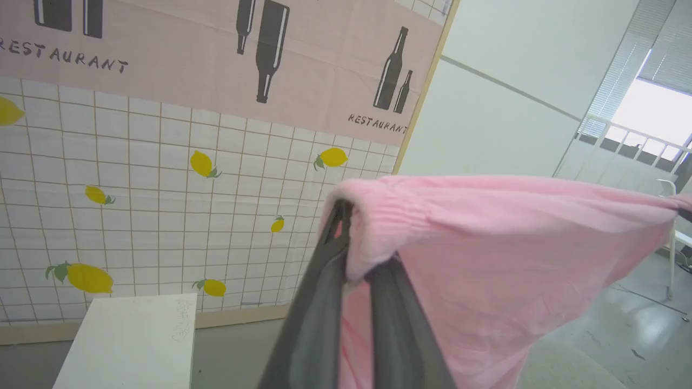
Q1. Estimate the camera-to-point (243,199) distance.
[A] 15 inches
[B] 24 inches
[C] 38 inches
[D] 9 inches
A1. B

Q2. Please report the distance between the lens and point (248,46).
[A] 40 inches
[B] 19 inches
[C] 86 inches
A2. B

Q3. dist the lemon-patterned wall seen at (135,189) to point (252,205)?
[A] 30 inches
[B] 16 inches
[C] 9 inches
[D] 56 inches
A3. C

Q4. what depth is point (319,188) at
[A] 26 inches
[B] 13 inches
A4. A

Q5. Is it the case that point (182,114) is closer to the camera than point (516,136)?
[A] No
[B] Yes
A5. B

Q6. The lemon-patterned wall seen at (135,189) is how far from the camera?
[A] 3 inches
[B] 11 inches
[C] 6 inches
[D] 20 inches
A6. D

